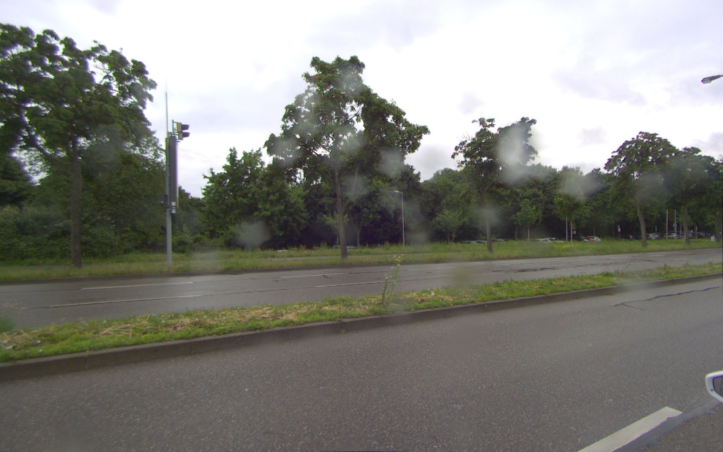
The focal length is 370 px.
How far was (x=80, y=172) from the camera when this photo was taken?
17053 millimetres

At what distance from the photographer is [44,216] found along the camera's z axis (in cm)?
1937

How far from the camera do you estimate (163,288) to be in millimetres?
9854

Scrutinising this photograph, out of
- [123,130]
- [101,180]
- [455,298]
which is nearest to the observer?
[455,298]

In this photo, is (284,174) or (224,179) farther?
(224,179)

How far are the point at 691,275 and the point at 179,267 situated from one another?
18.5m

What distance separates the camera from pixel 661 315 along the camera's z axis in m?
6.54

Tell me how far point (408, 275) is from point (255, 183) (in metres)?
27.4

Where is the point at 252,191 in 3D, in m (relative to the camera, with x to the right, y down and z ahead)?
(-10.64, -3.39, 35.33)

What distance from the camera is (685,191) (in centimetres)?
4588

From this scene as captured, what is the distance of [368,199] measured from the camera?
136 feet

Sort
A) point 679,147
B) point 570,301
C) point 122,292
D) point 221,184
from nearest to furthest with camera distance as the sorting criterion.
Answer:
point 570,301
point 122,292
point 221,184
point 679,147

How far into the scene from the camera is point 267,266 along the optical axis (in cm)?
1708

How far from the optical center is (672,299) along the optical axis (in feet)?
26.7

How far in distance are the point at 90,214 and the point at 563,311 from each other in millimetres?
23921

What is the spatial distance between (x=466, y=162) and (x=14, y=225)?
86.4 ft

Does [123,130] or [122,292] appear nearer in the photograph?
[122,292]

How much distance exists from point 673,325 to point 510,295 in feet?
8.35

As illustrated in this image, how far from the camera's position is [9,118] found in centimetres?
1293

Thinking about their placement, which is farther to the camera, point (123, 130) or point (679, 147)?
point (679, 147)

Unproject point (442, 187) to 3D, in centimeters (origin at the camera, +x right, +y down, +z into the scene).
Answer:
(1080, -548, 5138)

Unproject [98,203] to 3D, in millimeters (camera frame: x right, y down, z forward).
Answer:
(-16431, -1526, 22946)

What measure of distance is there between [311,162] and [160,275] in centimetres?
1147
